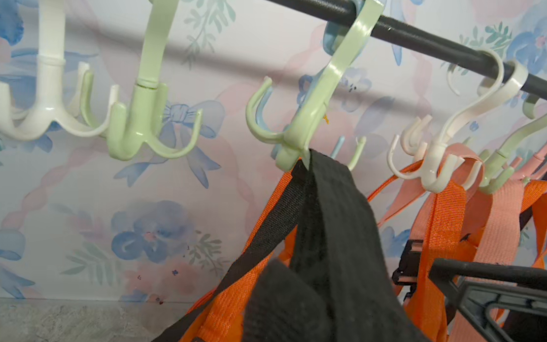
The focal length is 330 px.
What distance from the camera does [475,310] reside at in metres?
0.182

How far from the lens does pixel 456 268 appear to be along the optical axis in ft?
0.773

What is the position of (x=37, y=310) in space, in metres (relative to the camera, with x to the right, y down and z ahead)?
(-0.410, 0.225, 0.567)

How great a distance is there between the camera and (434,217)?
0.349 m

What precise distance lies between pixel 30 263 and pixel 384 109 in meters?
0.678

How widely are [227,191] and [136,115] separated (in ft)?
1.384

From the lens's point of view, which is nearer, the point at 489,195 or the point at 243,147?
the point at 489,195

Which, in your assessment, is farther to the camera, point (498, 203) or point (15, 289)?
point (15, 289)

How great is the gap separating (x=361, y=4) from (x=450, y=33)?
0.450 m

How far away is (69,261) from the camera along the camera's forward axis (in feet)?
1.916

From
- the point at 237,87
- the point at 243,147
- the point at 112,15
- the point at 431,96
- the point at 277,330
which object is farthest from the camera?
the point at 431,96

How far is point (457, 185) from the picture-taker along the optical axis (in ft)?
1.144

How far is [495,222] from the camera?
0.377 metres

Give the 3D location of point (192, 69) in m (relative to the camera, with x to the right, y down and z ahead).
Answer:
(-0.122, -0.144, 0.488)

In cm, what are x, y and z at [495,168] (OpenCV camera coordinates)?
(24.3, -0.3, 37.2)

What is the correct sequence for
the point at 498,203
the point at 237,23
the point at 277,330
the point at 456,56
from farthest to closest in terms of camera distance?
the point at 237,23, the point at 498,203, the point at 456,56, the point at 277,330

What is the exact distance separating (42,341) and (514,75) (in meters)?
0.711

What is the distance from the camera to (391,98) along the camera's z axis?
60.8 centimetres

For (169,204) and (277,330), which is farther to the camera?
(169,204)

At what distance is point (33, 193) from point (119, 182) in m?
0.127

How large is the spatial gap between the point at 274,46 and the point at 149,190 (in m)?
0.307

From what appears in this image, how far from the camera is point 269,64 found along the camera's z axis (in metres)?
0.518

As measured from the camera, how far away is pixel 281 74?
532 mm
